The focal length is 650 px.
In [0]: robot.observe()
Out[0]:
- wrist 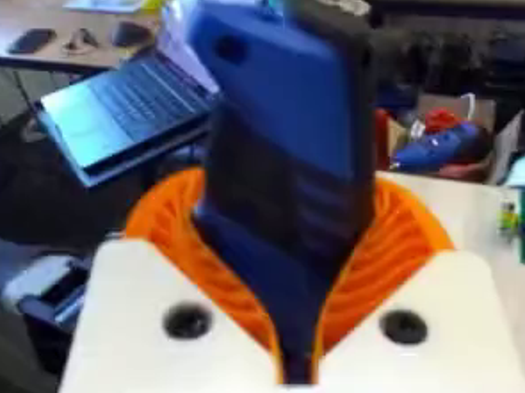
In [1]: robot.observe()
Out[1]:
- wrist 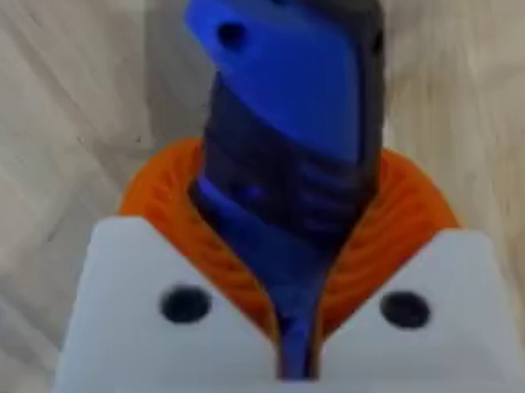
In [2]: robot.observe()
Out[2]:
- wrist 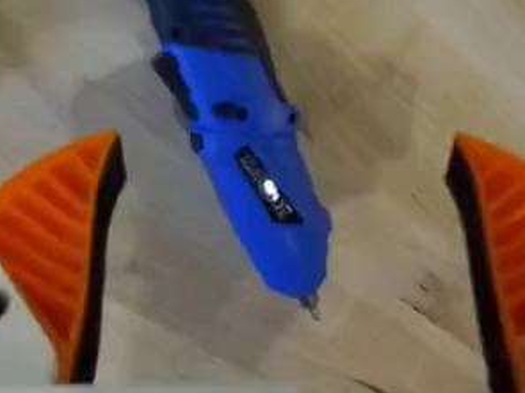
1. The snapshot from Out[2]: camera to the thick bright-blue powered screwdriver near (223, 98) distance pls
10.6 inches.
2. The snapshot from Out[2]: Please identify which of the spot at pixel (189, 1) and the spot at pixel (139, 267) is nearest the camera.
The spot at pixel (189, 1).
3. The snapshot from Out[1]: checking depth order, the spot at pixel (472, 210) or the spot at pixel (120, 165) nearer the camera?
The spot at pixel (120, 165).
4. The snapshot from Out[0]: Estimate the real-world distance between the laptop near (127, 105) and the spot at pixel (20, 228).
55.2 inches.
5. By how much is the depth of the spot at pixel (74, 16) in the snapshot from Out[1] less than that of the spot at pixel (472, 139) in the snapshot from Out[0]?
31.3 inches.
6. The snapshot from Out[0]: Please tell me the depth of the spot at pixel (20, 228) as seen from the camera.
94.3 inches.
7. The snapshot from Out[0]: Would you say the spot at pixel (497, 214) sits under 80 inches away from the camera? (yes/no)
Yes.
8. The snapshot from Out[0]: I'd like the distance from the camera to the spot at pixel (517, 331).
26.2 inches.
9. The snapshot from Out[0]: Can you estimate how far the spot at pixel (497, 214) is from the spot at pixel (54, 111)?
31.6 inches.
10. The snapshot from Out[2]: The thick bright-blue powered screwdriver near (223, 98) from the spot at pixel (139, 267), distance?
4.9 inches.
